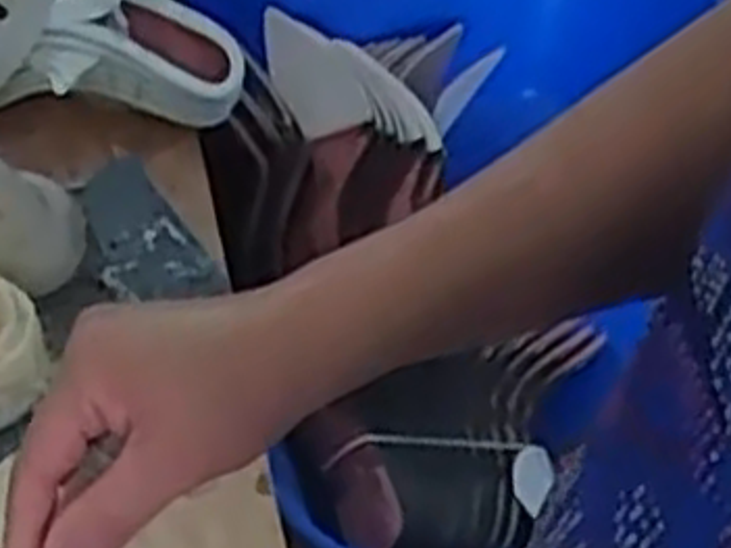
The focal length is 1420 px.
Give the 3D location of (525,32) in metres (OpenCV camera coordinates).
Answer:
(0.141, -0.214, 1.278)

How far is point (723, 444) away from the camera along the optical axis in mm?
280

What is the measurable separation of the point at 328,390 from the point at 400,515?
0.500 metres

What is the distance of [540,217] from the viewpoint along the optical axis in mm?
492

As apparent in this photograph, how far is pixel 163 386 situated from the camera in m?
0.443

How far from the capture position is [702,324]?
0.937ft

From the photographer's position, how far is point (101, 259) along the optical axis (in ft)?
2.667

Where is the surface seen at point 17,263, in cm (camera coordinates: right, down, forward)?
(-19.3, -0.6, 77.6)

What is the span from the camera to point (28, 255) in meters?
0.776

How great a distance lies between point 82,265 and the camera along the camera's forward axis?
0.813m

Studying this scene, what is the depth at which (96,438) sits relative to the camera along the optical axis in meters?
0.467

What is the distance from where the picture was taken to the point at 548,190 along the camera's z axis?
0.495 metres

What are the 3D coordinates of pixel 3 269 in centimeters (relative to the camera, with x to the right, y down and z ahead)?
(-20.3, -0.2, 78.4)
